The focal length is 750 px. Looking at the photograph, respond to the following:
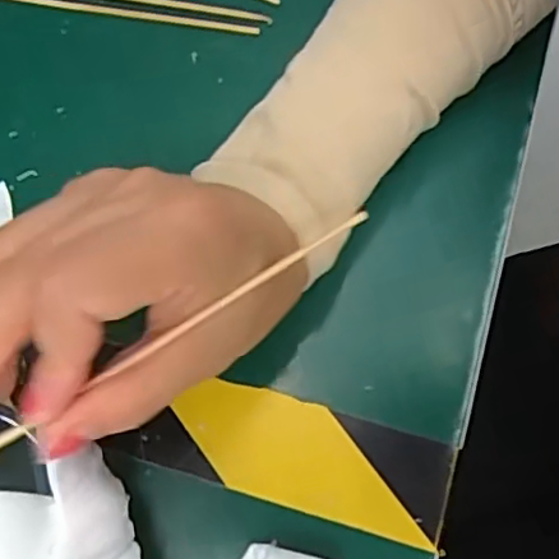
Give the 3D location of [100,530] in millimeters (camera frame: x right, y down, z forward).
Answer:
(-52, 73, 215)

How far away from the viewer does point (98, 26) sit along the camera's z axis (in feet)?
1.11

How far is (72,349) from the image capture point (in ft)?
0.61

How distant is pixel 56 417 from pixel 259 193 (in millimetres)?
98

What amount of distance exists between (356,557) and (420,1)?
19.5cm

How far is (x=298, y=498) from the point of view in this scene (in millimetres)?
266

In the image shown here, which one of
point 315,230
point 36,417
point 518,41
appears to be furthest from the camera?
point 518,41

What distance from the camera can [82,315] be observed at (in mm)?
184

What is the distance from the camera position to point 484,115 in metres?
0.32

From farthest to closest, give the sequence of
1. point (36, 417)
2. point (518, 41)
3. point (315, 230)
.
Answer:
point (518, 41), point (315, 230), point (36, 417)

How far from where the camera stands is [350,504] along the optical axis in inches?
10.45

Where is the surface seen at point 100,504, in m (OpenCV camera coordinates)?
(-0.053, 0.066, 0.217)

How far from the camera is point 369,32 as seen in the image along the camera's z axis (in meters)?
0.27

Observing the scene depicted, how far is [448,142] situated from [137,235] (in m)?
0.17

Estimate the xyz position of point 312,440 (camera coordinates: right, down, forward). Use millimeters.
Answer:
(12, 59, 271)

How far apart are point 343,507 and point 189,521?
5.5 cm

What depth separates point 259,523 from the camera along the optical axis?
0.27 metres

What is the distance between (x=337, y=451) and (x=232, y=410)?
0.135ft

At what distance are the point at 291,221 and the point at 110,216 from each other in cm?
6.8

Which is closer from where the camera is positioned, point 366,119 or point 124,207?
point 124,207

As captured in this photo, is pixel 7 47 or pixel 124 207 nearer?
pixel 124 207

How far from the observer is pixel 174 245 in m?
0.19
